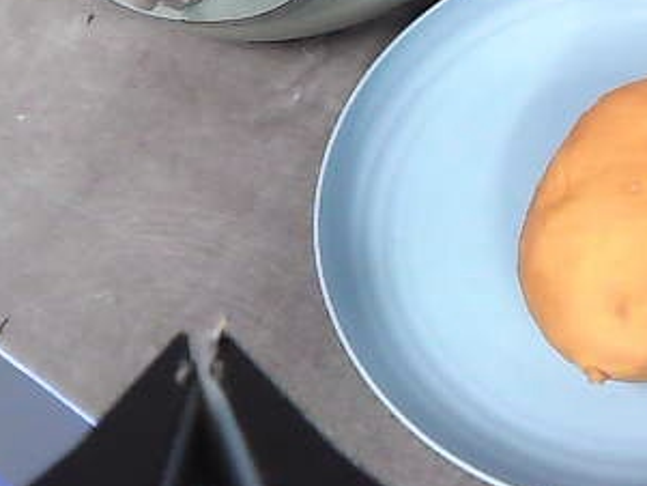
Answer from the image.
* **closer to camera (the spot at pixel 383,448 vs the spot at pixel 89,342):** spot at pixel 383,448
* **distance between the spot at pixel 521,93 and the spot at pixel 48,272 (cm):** 20.7
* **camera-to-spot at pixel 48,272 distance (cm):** 40.9
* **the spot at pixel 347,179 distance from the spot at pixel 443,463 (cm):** 10.4
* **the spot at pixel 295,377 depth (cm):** 35.5
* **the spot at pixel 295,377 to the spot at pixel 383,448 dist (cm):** 4.1
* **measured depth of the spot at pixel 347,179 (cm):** 35.9
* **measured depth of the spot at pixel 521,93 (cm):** 36.4
